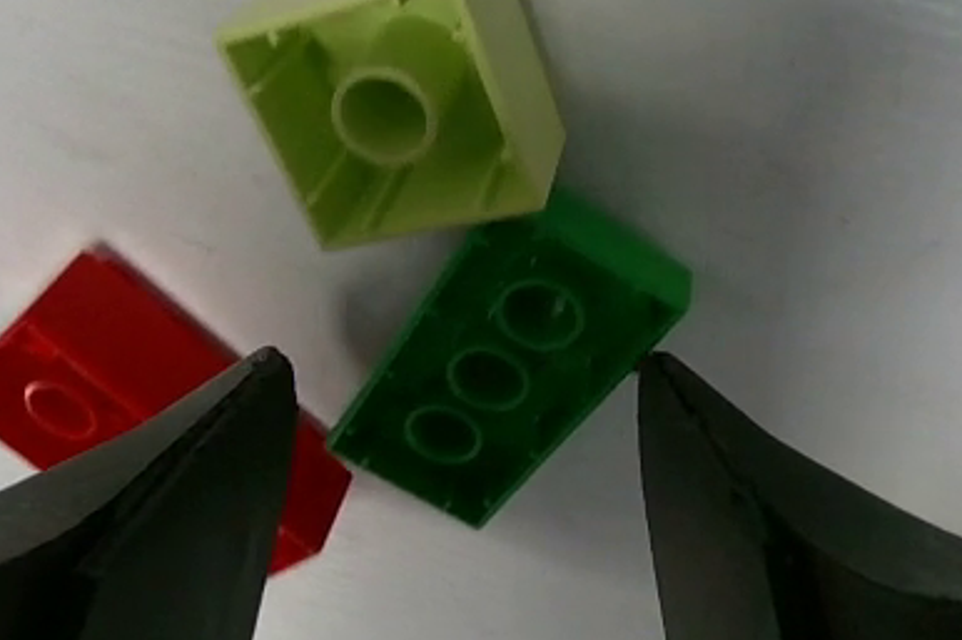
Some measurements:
Question: Which direction, left or right, is a sideways-moving arm going if it passes over the red lego at (x=103, y=352) before the green lego at (x=387, y=65)?
Answer: Right.

Question: A card covers exactly one half of the image, left or right. Which half must it be if the red lego at (x=103, y=352) is hidden?
Answer: Left.

